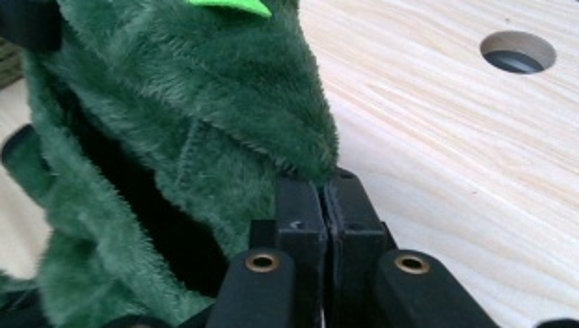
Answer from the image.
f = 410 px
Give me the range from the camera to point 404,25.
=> About 32.8 centimeters.
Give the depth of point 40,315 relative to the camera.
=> About 18.6 centimeters.
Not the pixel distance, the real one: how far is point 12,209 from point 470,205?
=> About 27.7 centimeters.
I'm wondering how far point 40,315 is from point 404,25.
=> About 31.4 centimeters.
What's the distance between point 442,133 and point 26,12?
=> About 22.5 centimeters.
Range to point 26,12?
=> About 12.7 centimeters.
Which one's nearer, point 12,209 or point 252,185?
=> Point 252,185.
